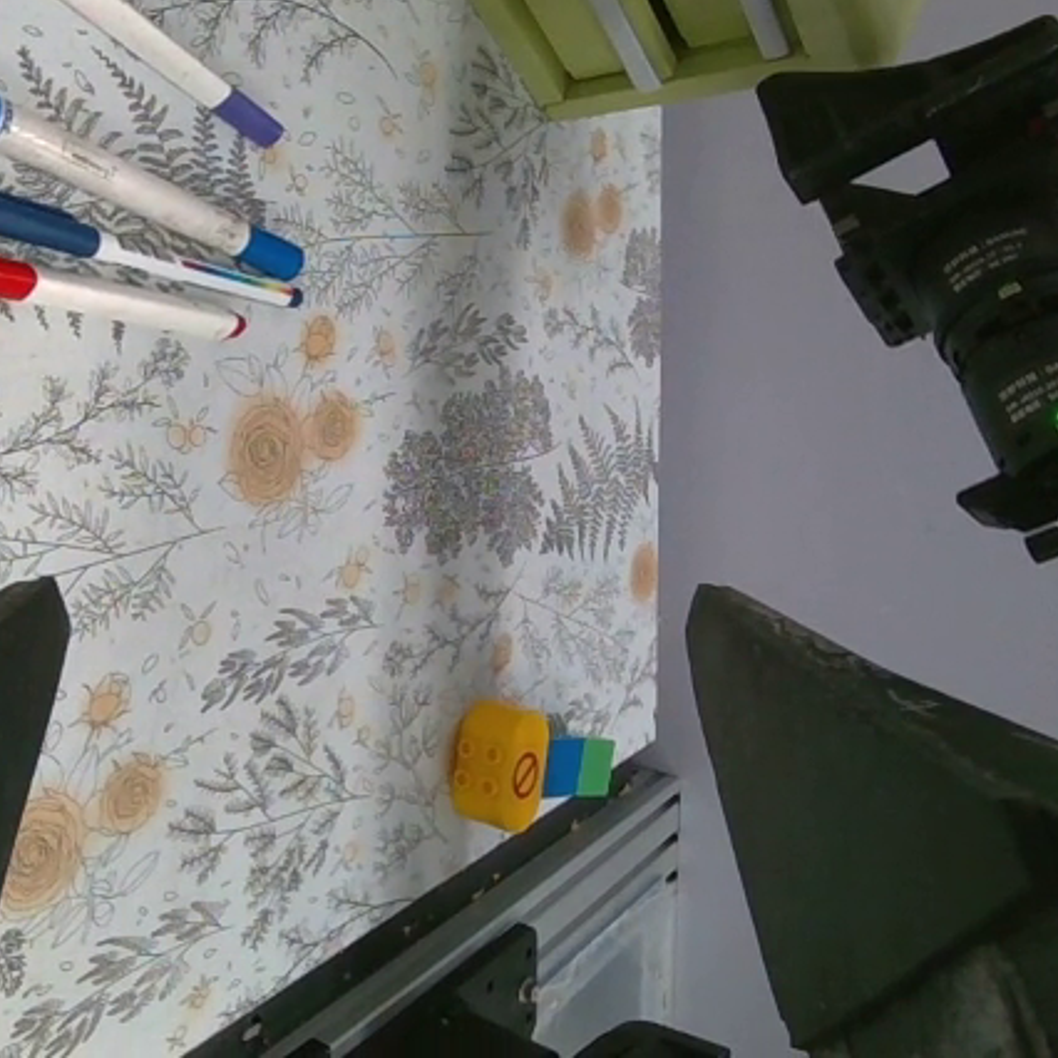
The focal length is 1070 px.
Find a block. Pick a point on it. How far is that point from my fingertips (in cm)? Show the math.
Where the fingertips would meet: at (369, 608), depth ≈ 14.9 cm
Block: at (500, 746), depth ≈ 54.2 cm
Ahead = object depth − fingertip depth = 54.2 − 14.9 = 39.3 cm
Right of the fingertips ≈ 6.1 cm
Down from the fingertips ≈ 12.0 cm
Total distance = √(ahead² + right² + down²) = √(39.3² + 6.1² + 12.0²) = 41.5 cm
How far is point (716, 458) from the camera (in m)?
0.738
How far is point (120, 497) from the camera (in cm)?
38.0
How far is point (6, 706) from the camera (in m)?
0.128
